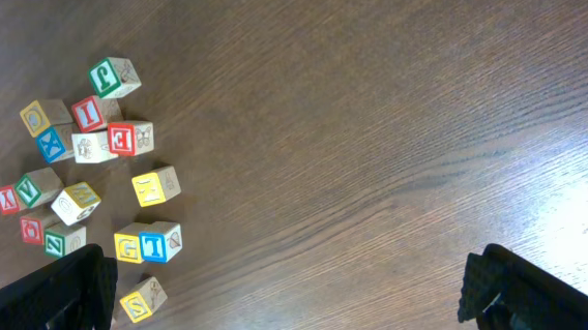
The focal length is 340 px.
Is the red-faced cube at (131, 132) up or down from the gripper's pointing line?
down
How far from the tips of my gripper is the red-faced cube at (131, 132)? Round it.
27cm
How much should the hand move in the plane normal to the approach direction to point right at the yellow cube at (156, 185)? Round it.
11cm left; 10cm down
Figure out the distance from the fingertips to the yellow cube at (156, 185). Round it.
25cm
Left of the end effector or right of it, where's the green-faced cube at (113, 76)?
left
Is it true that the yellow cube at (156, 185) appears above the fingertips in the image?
yes
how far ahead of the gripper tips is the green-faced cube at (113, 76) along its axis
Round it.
24cm
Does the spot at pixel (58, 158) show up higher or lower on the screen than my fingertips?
higher
